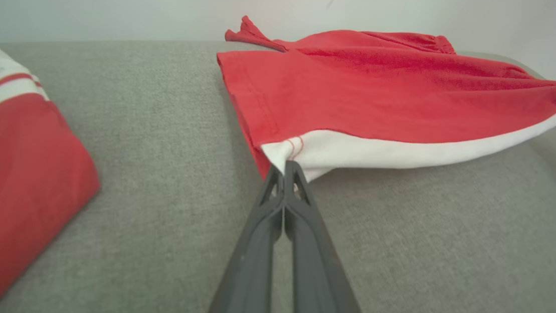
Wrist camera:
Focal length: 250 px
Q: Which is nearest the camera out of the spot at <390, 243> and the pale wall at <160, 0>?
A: the spot at <390, 243>
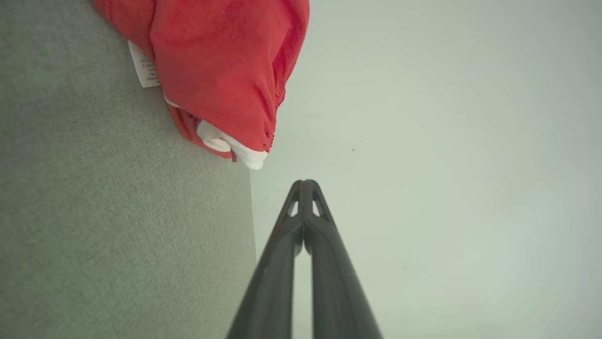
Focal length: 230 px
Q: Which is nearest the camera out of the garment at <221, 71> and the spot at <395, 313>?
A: the garment at <221, 71>
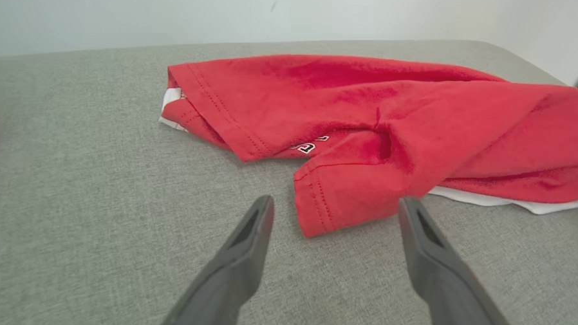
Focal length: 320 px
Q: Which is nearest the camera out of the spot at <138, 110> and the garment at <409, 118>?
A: the garment at <409, 118>
